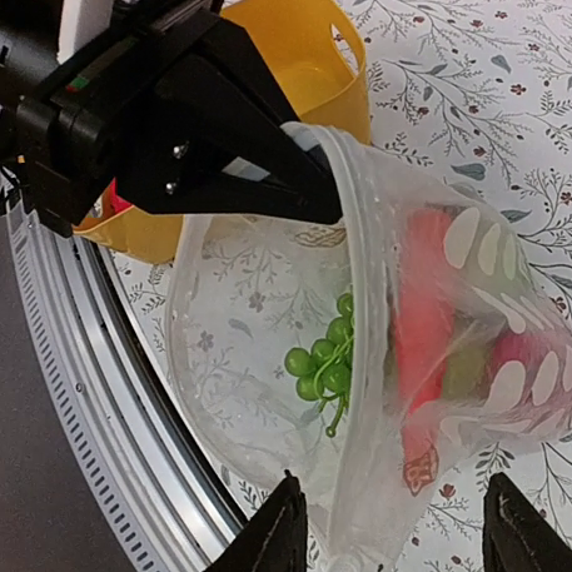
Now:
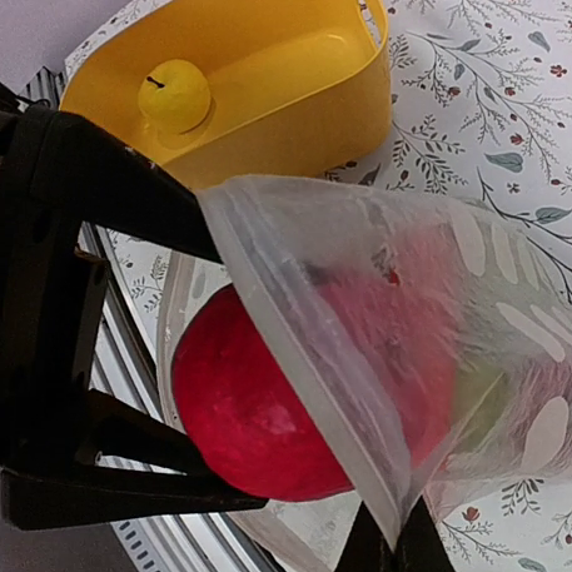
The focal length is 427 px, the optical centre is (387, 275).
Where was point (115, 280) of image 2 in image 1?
[114, 290]
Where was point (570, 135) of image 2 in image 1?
[528, 146]
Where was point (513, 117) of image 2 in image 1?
[477, 132]
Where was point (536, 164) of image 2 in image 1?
[497, 172]
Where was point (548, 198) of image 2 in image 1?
[509, 202]
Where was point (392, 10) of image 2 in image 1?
[368, 40]
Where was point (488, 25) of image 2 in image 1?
[455, 51]
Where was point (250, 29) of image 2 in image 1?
hidden
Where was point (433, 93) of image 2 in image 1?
[404, 113]
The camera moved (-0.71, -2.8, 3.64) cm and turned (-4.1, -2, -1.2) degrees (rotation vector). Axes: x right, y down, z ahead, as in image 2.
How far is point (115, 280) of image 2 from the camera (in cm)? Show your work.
In image 1: (114, 290)
Lens distortion: too large to triangulate
Depth by eye ≈ 38.1 cm
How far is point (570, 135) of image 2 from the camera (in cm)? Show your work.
In image 1: (528, 146)
Lens distortion: too large to triangulate
Depth by eye ≈ 34.6 cm
